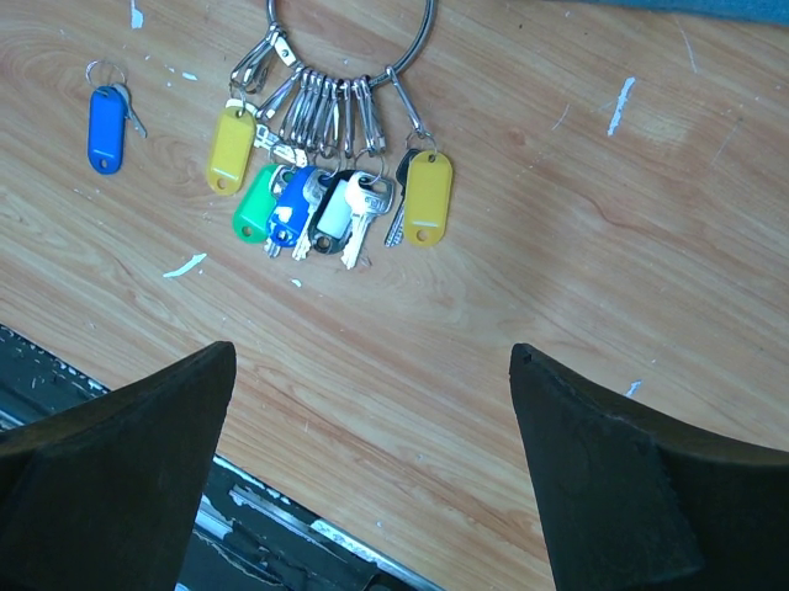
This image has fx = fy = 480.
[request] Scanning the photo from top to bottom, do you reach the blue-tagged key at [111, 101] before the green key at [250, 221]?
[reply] yes
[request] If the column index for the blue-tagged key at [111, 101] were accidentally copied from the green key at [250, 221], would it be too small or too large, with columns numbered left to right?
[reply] too large
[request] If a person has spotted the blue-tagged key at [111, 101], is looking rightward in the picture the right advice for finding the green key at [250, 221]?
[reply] yes
